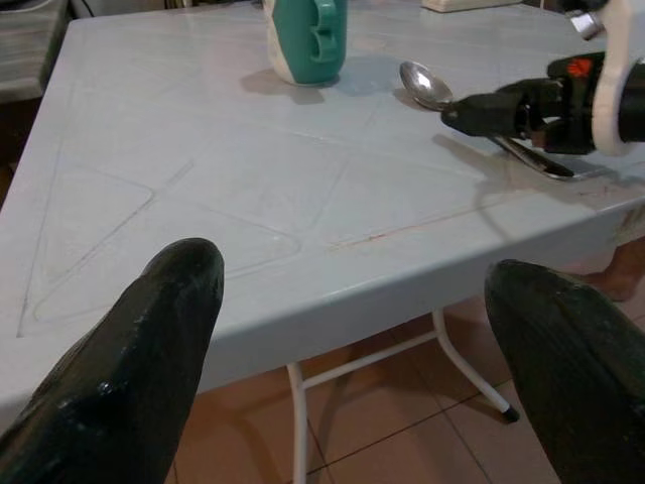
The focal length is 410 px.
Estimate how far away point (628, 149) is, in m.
0.233
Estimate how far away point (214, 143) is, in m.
0.315
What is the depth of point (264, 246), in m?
0.219
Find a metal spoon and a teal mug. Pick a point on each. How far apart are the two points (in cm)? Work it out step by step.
Metal spoon: pixel (426, 88), depth ≈ 35.6 cm
Teal mug: pixel (307, 29), depth ≈ 35.0 cm
Offset across the image ≈ 11.4 cm
Depth offset = 35.6 − 35.0 = 0.6 cm
Straight-line distance = √(offset across the image² + depth offset²) = √(11.4² + 0.6²) = 11.4 cm
